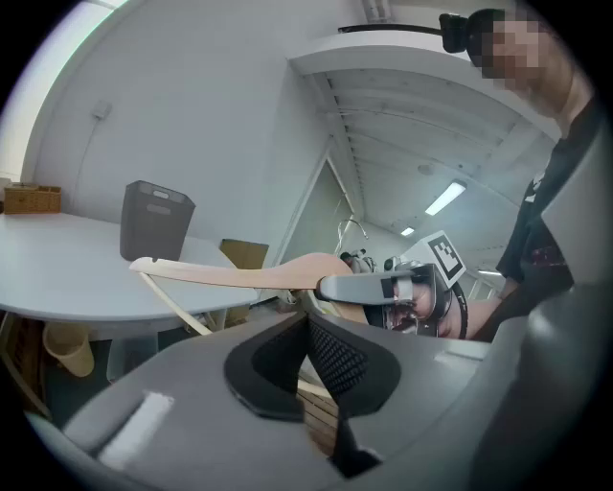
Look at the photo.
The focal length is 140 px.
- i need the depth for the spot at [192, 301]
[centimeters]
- 35 centimeters
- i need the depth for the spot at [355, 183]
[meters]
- 3.27 meters
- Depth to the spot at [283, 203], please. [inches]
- 66 inches
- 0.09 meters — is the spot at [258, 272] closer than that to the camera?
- no
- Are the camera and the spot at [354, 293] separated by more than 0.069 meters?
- yes
